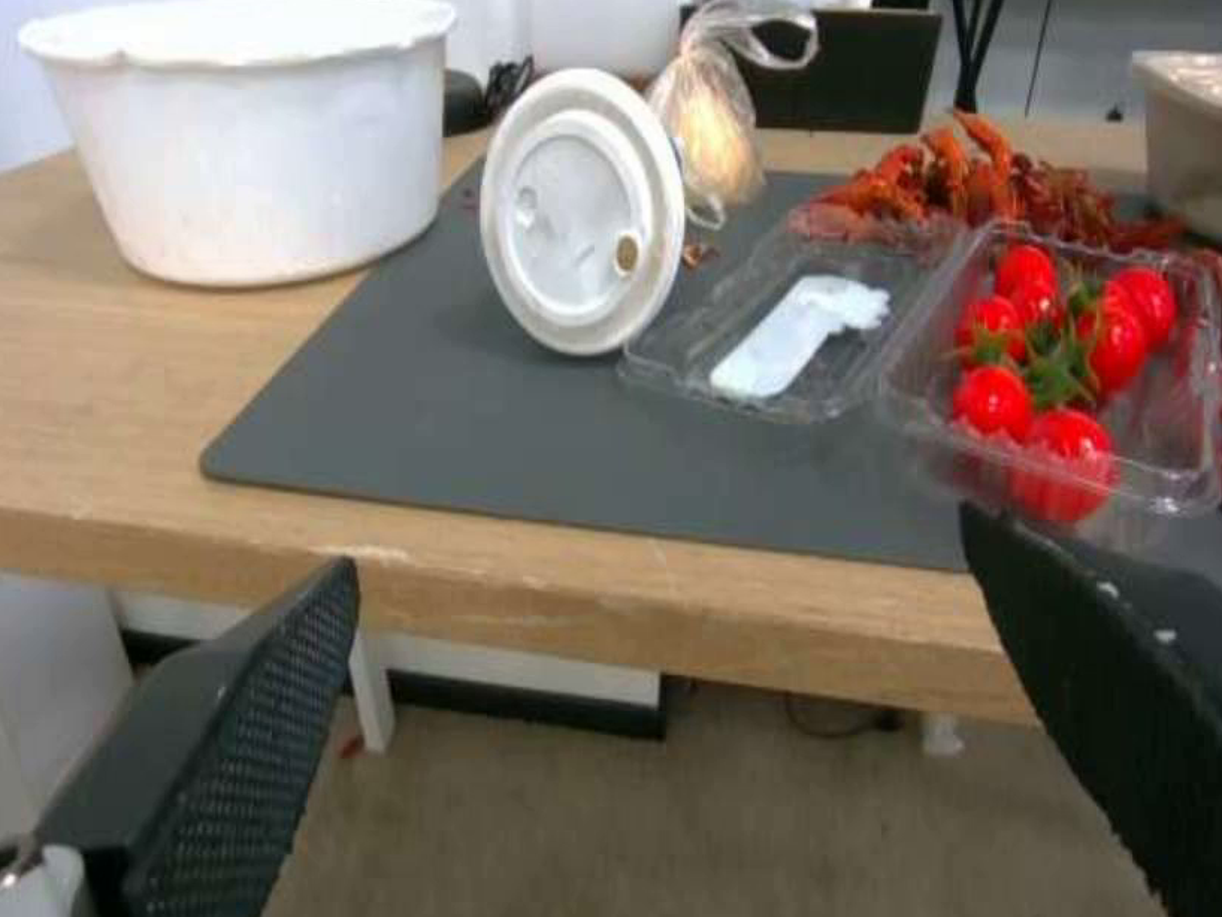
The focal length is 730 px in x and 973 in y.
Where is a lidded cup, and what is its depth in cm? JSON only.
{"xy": [580, 215], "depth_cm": 30.3}
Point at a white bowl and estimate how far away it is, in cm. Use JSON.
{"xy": [253, 124], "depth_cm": 34.7}
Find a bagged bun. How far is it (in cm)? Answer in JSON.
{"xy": [705, 112], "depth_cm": 47.8}
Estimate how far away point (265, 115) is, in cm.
34.7
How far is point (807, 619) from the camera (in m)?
0.214
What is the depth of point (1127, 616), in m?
0.083
